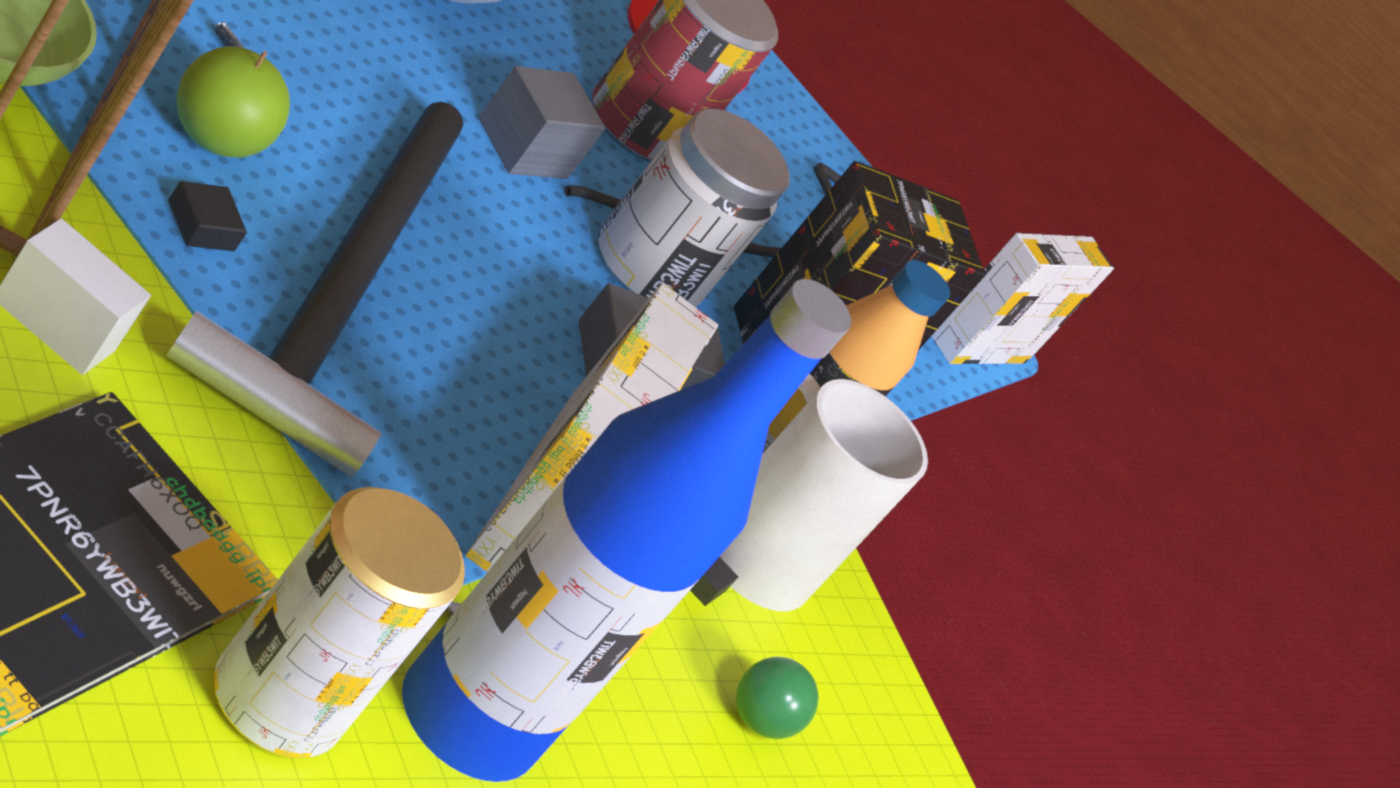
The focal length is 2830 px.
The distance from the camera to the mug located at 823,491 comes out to 150 cm.
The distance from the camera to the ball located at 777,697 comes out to 145 cm.
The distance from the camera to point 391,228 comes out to 154 cm.
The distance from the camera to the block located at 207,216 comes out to 147 cm.
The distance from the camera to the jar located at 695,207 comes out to 163 cm.
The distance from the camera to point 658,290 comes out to 151 cm.
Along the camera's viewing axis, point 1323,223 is 401 cm out.
